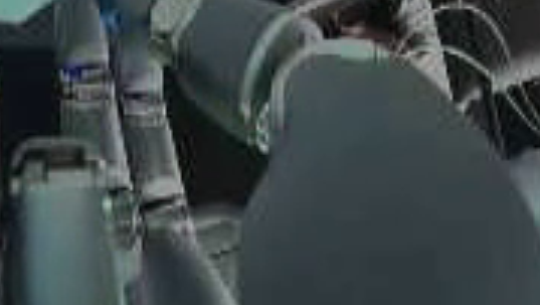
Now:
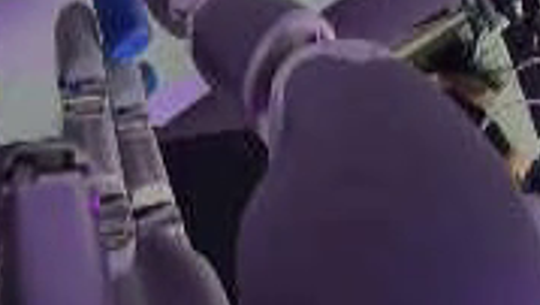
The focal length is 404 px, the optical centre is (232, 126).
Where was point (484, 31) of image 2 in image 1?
out of view
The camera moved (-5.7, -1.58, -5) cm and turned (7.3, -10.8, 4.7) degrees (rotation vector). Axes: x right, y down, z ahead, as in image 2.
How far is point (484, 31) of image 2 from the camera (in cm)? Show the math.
In image 1: out of view, so can't triangulate
Estimated depth ~ 146.2 cm
